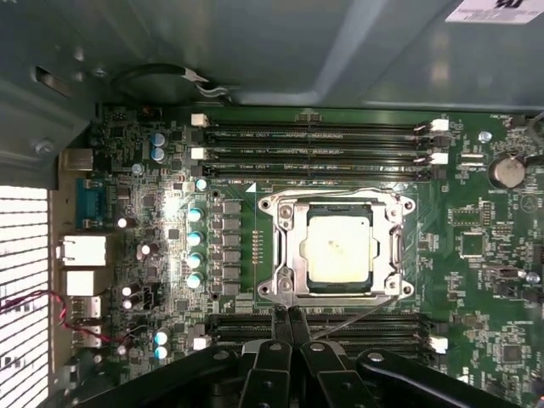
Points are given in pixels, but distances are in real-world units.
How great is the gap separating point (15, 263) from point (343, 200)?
0.183 metres

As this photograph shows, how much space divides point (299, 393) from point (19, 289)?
0.463 ft

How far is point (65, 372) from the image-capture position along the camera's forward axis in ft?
0.630

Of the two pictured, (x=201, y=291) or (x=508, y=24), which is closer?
(x=508, y=24)

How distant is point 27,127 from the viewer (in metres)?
0.136

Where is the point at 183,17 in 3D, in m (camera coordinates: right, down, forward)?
(-0.034, -0.075, 0.129)

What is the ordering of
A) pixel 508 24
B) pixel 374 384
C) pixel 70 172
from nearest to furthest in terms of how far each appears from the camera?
pixel 374 384 → pixel 508 24 → pixel 70 172

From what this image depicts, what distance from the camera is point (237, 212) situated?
0.709ft

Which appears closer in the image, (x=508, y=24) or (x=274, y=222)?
(x=508, y=24)

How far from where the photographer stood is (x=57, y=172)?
18.6 cm

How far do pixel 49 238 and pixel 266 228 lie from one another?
0.125m

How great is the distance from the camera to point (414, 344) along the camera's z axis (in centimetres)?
22.2

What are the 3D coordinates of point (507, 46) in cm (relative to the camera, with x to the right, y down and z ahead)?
(9.9, -6.8, 13.9)

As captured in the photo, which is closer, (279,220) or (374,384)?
(374,384)

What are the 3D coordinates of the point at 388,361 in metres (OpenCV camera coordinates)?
(0.036, 0.046, 0.102)

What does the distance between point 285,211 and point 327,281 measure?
0.175 feet

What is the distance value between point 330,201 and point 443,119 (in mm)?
86

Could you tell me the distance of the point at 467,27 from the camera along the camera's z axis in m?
0.125

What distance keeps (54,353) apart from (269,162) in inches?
6.53

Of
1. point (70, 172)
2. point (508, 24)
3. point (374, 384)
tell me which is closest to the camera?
point (374, 384)

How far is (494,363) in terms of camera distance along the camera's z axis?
23.0 cm

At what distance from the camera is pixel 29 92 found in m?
0.127

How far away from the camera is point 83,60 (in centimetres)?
15.2
